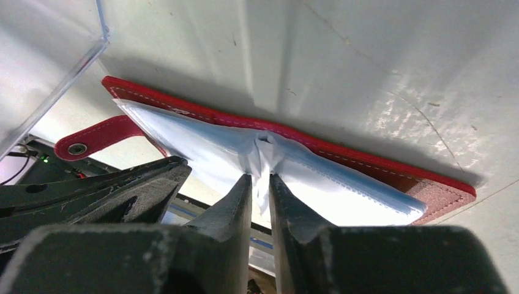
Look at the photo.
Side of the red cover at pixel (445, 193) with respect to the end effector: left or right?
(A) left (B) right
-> (B) right
